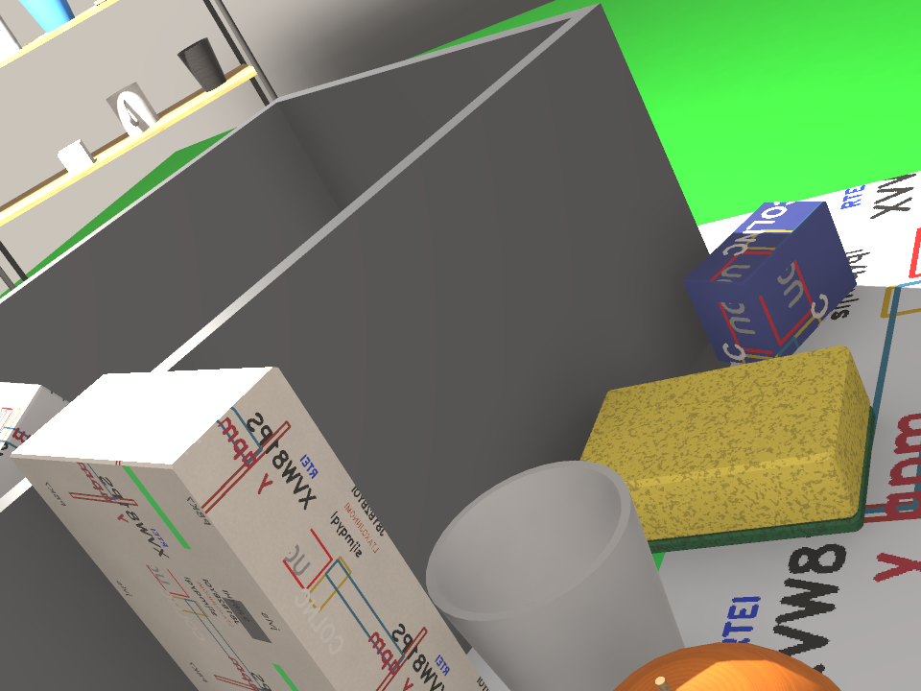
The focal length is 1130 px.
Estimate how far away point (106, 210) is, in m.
6.029
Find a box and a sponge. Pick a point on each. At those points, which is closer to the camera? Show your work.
Box: at (771, 282), depth ~ 50.2 cm
Sponge: at (743, 451), depth ~ 41.2 cm
Comparison: 41.2 < 50.2
Closer to the camera: sponge
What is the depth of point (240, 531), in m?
0.275
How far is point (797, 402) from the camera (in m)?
0.421
